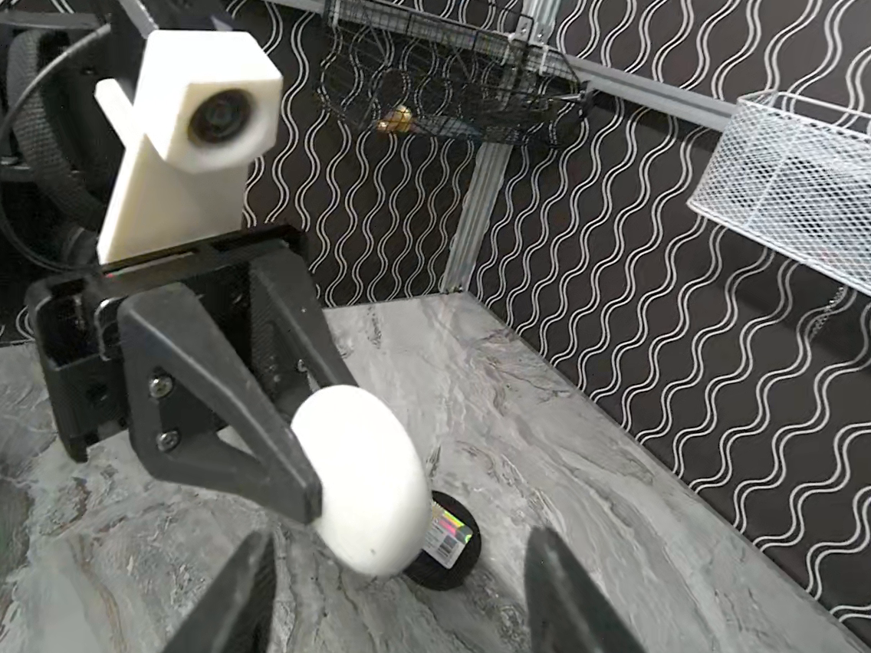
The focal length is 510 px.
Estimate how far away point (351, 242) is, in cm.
83.7
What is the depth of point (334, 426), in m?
0.14
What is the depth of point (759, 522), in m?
0.62
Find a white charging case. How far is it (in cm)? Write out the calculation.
Position in the image: (364, 481)
Opposite edges: (322, 489), (422, 467)
Size in the image = sqrt((422 - 322)^2 + (489 - 467)^2) = 102 px
Physical size: about 2.7 cm
Distance from the camera = focal length * physical size / size in the image = 510 * 2.7 / 102 = 13.5 cm
